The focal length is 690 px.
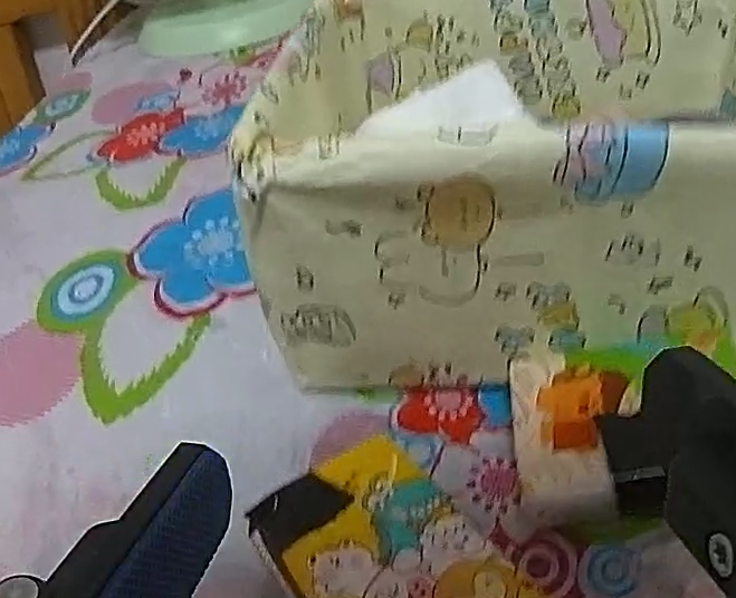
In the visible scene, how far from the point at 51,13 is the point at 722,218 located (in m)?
0.728

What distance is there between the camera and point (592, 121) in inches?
11.87

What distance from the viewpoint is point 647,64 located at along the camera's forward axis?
280 mm

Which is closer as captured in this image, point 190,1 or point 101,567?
point 101,567

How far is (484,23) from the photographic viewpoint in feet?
0.923

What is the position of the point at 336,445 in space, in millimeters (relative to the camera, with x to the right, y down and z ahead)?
(-11, 48, 221)

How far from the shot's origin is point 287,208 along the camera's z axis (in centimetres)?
17.6

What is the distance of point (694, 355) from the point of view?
0.289 ft

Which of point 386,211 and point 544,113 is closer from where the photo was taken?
point 386,211

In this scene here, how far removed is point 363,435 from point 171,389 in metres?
0.080

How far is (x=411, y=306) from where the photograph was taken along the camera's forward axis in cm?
19.9

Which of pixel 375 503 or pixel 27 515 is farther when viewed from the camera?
pixel 27 515

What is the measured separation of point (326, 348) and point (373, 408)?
0.097ft

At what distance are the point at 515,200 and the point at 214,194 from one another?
8.49 inches

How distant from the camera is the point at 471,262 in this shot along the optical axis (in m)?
0.187

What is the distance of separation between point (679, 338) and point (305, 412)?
0.127 meters

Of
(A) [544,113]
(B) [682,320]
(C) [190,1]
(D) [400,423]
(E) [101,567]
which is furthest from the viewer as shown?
(C) [190,1]

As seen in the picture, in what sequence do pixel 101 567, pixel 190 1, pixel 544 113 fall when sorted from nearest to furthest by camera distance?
pixel 101 567 → pixel 544 113 → pixel 190 1

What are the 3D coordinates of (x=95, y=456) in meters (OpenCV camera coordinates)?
(-0.101, 0.057, 0.233)

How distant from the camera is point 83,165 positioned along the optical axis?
39.7 centimetres

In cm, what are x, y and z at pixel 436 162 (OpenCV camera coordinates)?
(1.6, -3.3, 16.3)

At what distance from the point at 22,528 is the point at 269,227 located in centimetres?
14.3

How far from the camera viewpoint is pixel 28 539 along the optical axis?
0.682ft
